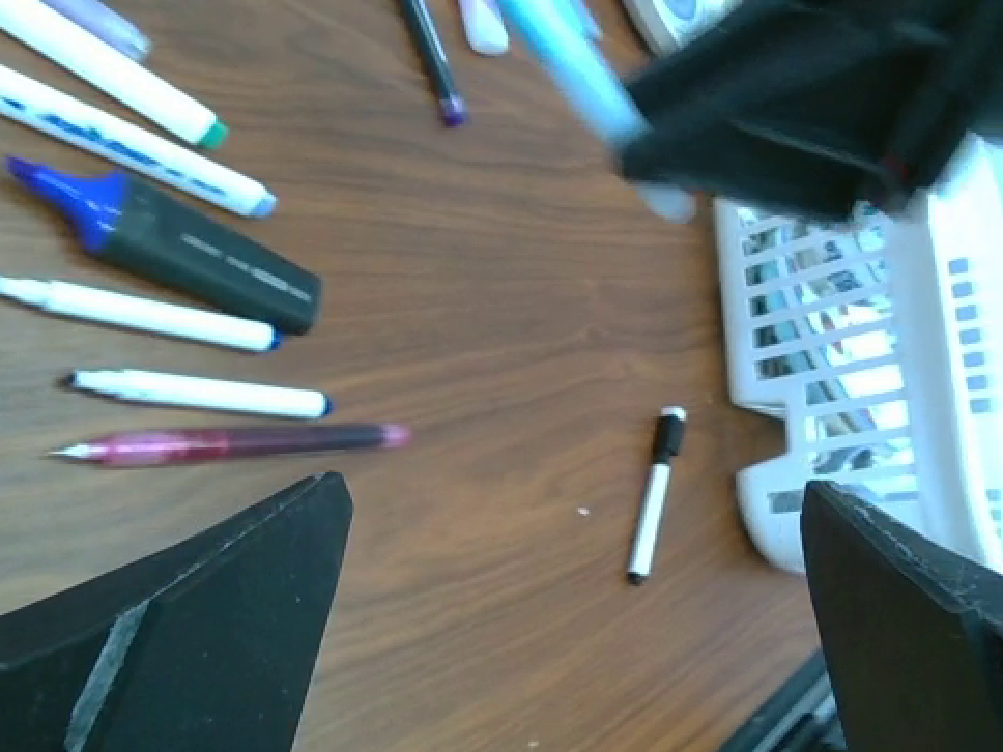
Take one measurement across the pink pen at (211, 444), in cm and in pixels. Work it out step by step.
True size ≈ 12.2 cm
Edge pixels: (48, 455), (408, 431)
Size in the image = √((408 − 48)² + (455 − 431)²) = 361 px
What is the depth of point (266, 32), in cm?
30.6
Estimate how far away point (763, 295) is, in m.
0.554
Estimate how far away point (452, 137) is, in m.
0.382
